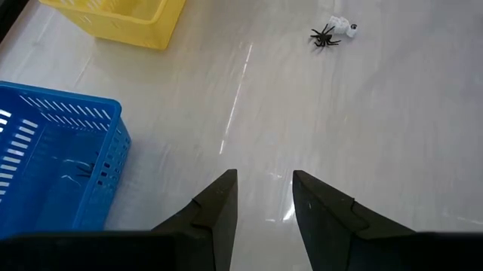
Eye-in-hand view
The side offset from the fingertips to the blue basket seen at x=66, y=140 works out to 183 mm to the left.
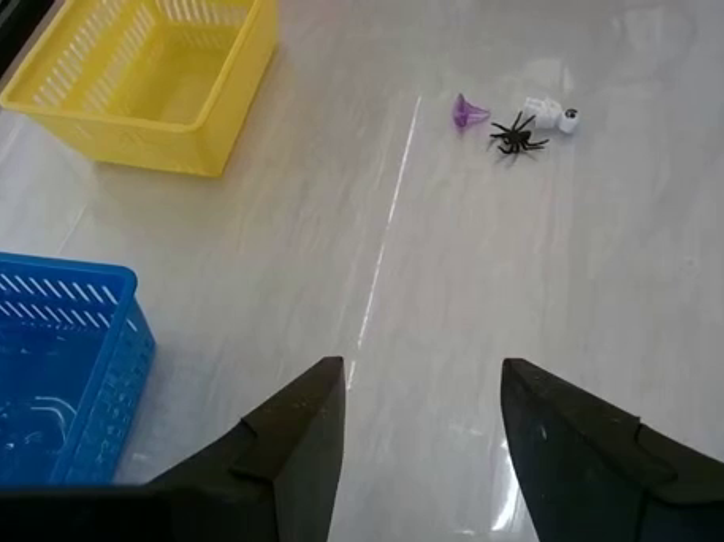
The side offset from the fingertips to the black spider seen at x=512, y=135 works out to 71 mm to the right.
